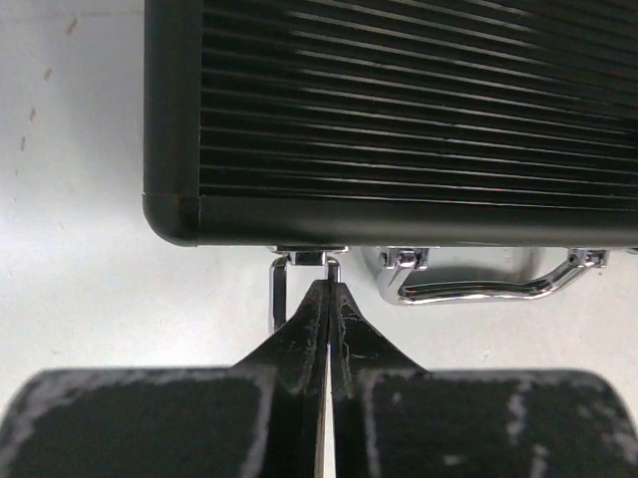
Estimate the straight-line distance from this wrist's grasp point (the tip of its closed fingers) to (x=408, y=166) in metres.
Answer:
0.05

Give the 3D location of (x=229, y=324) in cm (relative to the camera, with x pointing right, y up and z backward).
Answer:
(-3.9, -3.7, -18.8)

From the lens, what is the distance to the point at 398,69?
0.13 metres

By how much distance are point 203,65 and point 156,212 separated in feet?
0.14

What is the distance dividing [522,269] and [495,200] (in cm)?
10.7

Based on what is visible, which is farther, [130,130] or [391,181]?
[130,130]

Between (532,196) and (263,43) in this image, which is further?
(532,196)

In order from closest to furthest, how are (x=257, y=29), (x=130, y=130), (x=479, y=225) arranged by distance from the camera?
(x=257, y=29)
(x=479, y=225)
(x=130, y=130)

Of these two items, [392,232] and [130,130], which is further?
[130,130]

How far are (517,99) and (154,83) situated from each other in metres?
0.12

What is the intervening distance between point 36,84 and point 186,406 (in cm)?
17.0

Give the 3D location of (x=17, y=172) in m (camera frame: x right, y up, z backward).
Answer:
(-0.109, 0.024, -0.159)

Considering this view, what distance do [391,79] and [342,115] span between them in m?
0.02

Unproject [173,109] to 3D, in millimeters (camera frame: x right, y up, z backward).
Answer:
(-37, 34, -112)

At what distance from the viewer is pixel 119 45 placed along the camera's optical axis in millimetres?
163

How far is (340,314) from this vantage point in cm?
10.9

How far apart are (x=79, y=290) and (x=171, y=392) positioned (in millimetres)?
159

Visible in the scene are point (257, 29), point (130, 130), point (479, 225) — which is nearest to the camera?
point (257, 29)

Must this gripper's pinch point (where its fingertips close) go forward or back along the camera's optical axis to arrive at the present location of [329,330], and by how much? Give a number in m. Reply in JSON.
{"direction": "back", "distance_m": 0.048}

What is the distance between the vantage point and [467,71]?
0.14m

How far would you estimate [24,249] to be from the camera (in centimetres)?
16.2

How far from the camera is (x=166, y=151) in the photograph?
0.372 feet

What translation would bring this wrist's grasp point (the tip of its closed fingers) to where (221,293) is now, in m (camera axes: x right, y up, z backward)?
(-0.045, -0.005, -0.036)

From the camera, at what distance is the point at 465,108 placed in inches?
5.40

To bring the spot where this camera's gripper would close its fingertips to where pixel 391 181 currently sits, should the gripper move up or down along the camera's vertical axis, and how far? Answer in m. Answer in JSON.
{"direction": "up", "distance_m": 0.036}

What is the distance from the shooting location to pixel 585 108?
15.3 centimetres

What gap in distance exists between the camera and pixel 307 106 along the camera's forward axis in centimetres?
12.2
